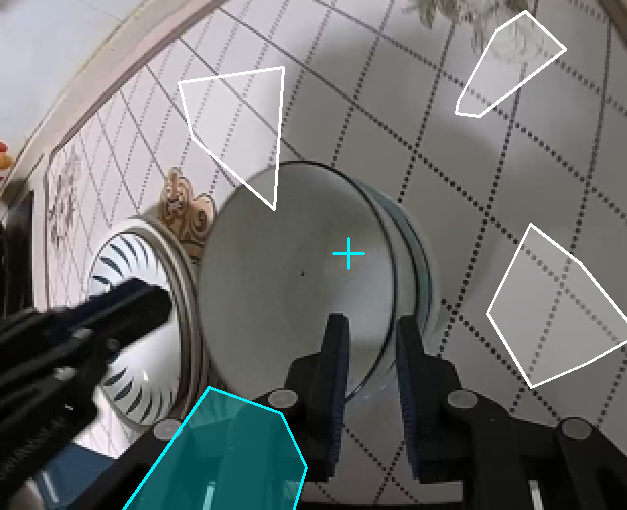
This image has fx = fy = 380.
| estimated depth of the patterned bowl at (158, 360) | 0.32 metres. |
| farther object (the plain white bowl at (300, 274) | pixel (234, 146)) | Pixel (234, 146). |
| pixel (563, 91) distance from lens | 0.18 metres. |
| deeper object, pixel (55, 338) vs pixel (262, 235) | Pixel (262, 235). |
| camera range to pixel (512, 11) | 0.20 metres. |
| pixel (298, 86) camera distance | 0.28 metres. |
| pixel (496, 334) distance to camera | 0.20 metres. |
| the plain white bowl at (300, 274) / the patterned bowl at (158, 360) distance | 0.21 metres. |
